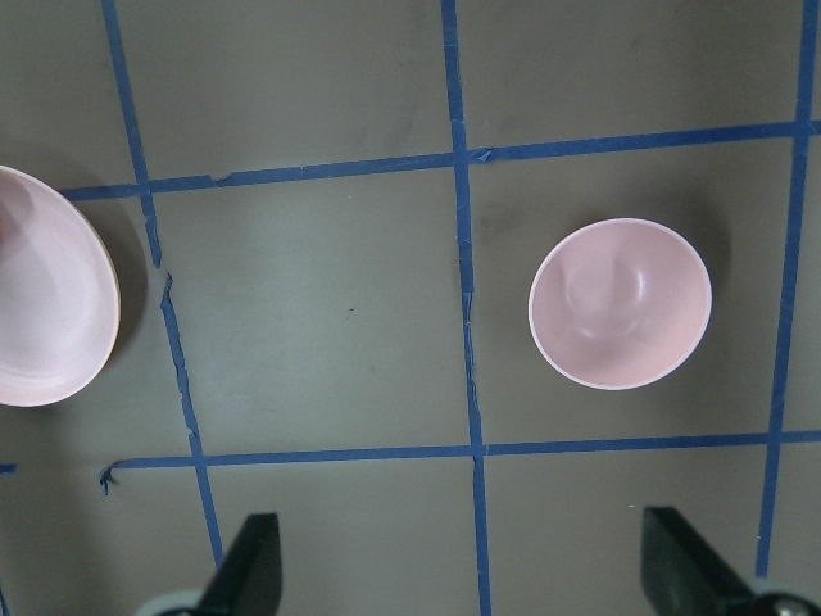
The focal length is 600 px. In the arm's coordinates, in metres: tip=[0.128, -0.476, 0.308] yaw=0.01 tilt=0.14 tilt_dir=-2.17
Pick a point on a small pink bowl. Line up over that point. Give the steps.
Small pink bowl: pixel (620, 302)
Going straight down, the gripper lands at: (463, 297)
Gap right in the image ≈ 0.117 m
Gap up in the image ≈ -0.003 m
Image right, in the arm's axes = (cos(yaw), sin(yaw)) = (cos(0.01), sin(0.01)) = (1.000, 0.010)
Image up, in the arm's axes = (-sin(yaw), cos(yaw)) = (-0.010, 1.000)
Move = gap right * image right + gap up * image up = 0.117 * (1.000, 0.010) + (-0.003) * (-0.010, 1.000) = (0.117, -0.002) m
Target = tip + move = (0.128, -0.476) + (0.117, -0.002) = (0.245, -0.478) m
Distance to move = sqrt(0.117^2 + (-0.002)^2) = 0.117 m
Lined up before the move (within 0.02 m)? 0.117 >= 0.02, so no
